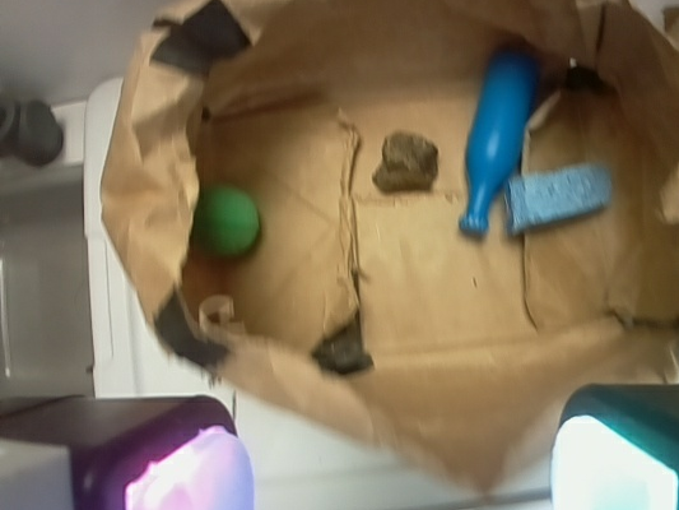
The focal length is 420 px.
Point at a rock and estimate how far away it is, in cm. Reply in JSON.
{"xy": [407, 162], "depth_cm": 23.9}
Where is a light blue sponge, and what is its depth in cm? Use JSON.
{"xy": [558, 198], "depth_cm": 23.7}
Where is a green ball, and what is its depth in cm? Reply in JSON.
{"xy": [227, 221], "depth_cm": 23.4}
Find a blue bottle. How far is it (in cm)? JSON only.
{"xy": [493, 130], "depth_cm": 24.1}
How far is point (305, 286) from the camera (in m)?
0.256
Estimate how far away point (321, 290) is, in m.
0.255
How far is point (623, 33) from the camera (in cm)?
16.9
